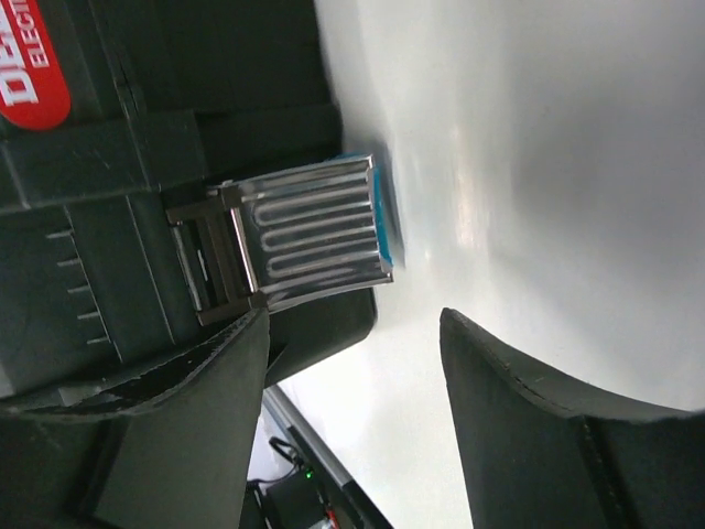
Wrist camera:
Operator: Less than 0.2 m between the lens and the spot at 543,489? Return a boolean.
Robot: True
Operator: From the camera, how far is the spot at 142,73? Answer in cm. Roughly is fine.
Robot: 18 cm
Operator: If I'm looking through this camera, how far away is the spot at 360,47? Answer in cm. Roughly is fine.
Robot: 22 cm
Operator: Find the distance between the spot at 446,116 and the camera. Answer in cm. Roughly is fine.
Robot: 18 cm
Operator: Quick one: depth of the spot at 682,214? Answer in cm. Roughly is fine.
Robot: 11 cm
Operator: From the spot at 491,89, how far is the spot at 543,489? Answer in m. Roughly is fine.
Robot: 0.13 m
